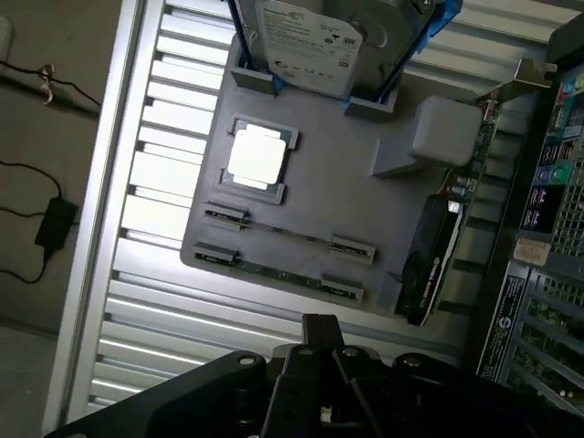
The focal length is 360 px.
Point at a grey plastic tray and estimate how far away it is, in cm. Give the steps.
Position in the image: (331, 196)
Opposite edges: (294, 292), (341, 106)
Apparent size = √((341 − 294)² + (292 − 106)²) = 192 px
Actual size ≈ 16.5 cm
Depth = focal length × actual size / apparent size = 360 × 16.5 / 192 = 30.9 cm
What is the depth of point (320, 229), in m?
0.31
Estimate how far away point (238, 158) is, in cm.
29.5
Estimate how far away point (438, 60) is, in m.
0.31
